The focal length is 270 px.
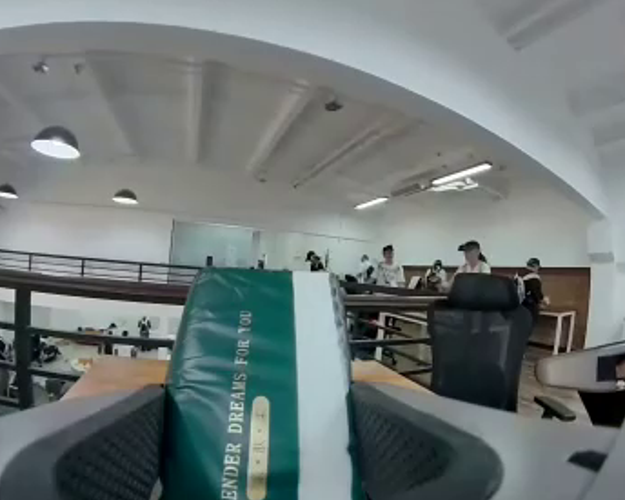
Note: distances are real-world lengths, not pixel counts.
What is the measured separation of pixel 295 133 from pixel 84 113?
3.724 meters

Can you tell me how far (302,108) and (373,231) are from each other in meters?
3.993

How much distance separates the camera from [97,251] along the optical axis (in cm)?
482.0

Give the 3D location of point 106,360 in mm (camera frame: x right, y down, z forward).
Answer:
(-624, 351, 661)

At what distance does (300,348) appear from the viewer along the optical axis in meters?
0.092

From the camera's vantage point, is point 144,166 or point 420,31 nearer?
point 420,31

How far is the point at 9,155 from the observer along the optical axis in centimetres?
359.9

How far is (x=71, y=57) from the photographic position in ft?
7.004

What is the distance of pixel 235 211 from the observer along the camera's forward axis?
6237mm

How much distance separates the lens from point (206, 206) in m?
5.954

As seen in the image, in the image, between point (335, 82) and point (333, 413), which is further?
point (335, 82)

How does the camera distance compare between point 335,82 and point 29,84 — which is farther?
point 29,84

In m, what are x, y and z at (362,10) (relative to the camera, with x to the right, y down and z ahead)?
(0.377, -1.499, 1.430)

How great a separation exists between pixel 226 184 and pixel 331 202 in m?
2.703

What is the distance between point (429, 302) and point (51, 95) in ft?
17.328

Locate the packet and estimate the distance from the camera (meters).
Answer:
(264, 464), 0.067 meters

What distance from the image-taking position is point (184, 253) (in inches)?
226.40

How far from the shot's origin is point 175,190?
222.32 inches
